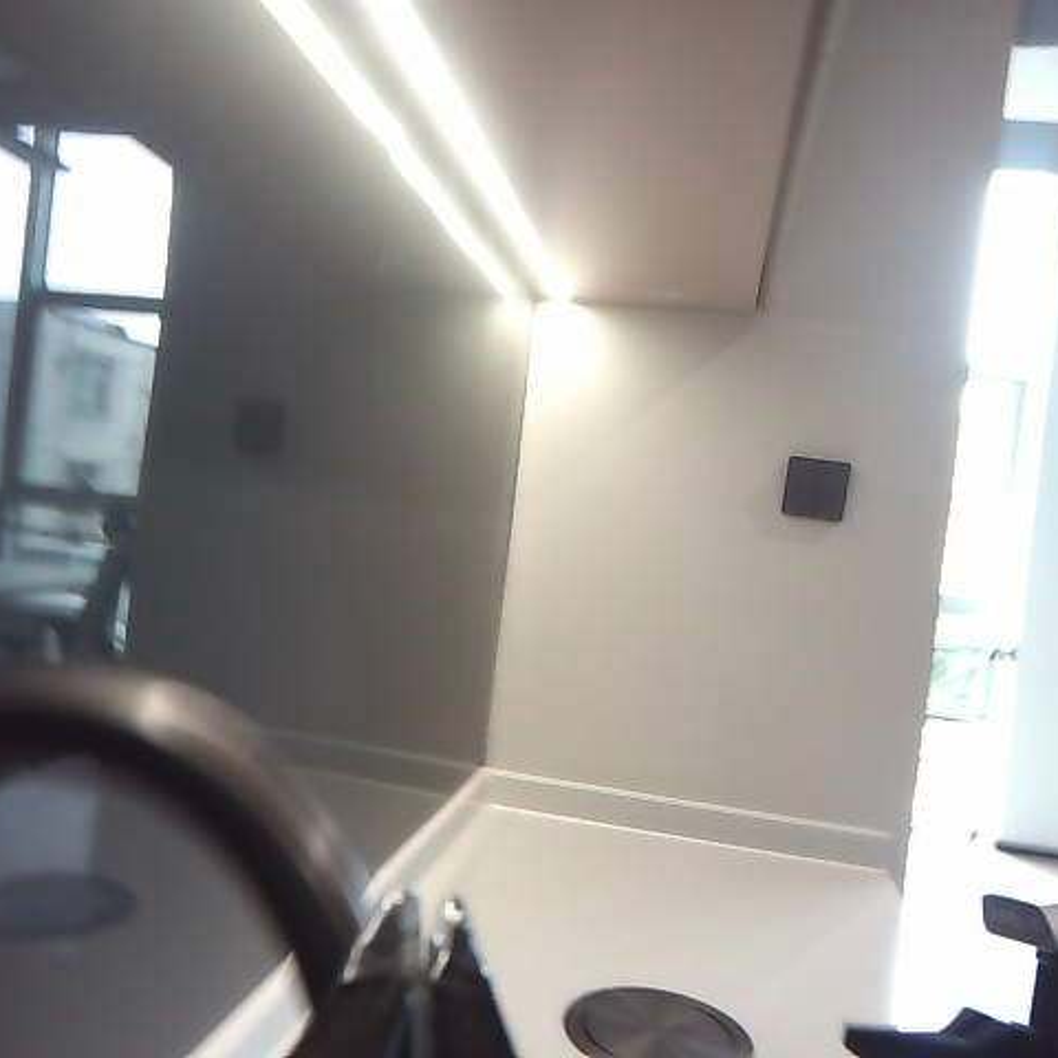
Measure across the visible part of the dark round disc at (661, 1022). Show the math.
Real size ≈ 15.9 cm
Endpoints: (565, 1022), (737, 1022)
Apparent size = 737 - 565 = 172 px
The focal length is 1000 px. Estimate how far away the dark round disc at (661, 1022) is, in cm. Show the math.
Distance from the camera = focal length × real size / apparent size = 1000 × 15.9 / 172 = 92.4 cm
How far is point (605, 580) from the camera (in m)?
1.452
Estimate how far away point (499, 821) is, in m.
1.419
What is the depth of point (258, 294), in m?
0.705
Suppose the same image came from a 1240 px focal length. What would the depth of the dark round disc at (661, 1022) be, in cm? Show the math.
Distance from the camera = focal length × real size / apparent size = 1240 × 15.9 / 172 = 114.6 cm
